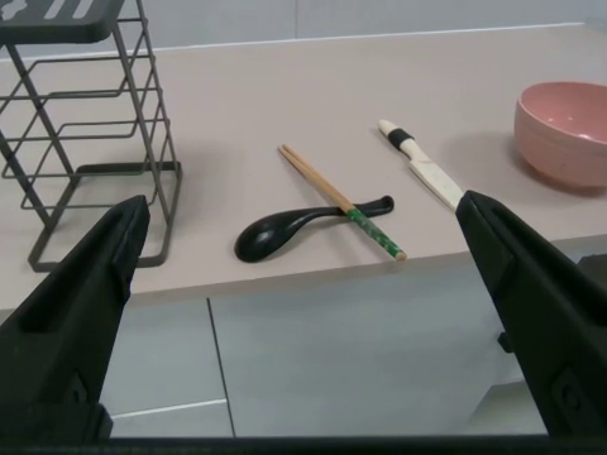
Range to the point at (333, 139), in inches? 20.4
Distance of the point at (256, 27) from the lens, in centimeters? 77.2
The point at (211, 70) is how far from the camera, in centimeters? 68.8
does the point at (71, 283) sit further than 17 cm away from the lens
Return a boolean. False
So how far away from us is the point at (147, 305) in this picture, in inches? 13.2
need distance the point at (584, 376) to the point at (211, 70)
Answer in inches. 27.8
